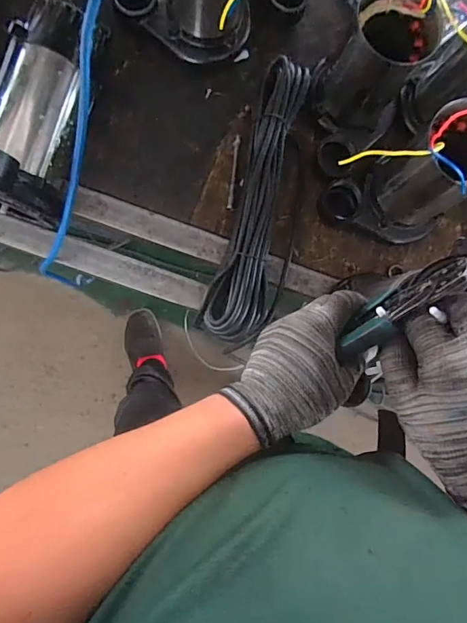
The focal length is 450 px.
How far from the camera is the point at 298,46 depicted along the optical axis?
63.1 cm

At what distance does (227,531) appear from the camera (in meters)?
0.287

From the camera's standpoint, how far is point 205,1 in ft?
1.755

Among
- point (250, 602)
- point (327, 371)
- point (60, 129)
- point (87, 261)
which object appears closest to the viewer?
point (250, 602)

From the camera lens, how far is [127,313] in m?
1.321

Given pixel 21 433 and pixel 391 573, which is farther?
pixel 21 433

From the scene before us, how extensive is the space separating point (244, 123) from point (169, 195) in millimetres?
139

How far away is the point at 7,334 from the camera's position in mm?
1295

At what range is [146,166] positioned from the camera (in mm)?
586

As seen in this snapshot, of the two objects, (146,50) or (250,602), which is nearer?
(250,602)

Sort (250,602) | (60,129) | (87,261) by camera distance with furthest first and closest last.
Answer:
(87,261), (60,129), (250,602)

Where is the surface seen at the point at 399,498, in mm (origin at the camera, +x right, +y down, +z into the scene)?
(119, 134, 315)

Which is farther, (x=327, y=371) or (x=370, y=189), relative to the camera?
(x=370, y=189)

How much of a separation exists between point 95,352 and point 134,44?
0.915 meters

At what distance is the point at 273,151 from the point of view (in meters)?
0.551

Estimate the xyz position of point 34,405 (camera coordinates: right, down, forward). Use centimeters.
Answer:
(-57.6, 27.3, 129.7)

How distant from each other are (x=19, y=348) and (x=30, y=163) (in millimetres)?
922

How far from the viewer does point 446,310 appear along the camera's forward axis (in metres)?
0.331

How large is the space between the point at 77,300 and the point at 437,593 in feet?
4.025

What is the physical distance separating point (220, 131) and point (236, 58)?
0.329 feet

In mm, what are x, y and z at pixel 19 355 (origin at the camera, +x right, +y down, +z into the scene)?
(-616, 129, 1295)

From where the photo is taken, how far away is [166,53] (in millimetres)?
601

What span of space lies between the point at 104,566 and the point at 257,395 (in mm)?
165
